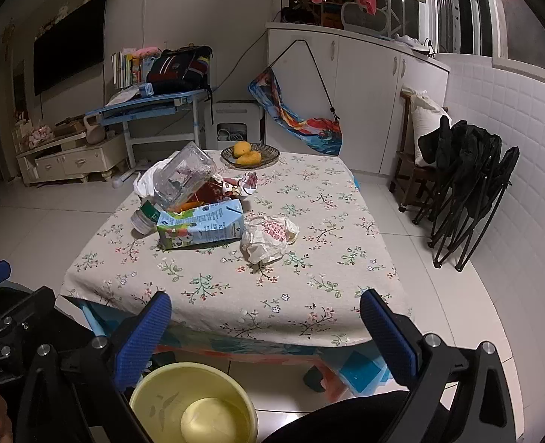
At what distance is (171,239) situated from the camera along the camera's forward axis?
296 millimetres

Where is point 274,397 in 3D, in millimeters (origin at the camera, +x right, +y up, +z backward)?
(9, -454, -469)

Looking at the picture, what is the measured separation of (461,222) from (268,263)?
3.816 feet

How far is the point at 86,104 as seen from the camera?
1.362m

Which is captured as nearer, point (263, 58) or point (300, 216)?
point (300, 216)

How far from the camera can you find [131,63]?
1.103 m

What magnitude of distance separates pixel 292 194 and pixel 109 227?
35.4cm

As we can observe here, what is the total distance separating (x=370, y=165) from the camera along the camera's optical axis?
1.425 metres

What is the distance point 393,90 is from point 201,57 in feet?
3.762

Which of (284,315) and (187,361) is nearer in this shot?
(284,315)

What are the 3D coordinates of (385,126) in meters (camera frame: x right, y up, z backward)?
(0.718, 0.609, -1.249)

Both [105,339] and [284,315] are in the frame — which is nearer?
[105,339]

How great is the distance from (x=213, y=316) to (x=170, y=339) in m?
0.142

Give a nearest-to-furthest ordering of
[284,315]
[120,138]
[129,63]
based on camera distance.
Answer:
[284,315], [129,63], [120,138]

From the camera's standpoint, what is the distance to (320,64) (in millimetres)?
1070

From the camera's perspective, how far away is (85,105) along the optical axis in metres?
1.365

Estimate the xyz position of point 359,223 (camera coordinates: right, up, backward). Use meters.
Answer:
(0.148, -0.003, -0.376)

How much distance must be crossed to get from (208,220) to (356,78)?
4.217 feet

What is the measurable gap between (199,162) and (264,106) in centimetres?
106.3

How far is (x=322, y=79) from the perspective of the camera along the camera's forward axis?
112.4 centimetres

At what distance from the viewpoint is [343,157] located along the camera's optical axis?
1.408 m

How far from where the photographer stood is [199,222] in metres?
0.307

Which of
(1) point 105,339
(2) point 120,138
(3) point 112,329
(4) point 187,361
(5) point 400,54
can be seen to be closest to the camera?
(1) point 105,339
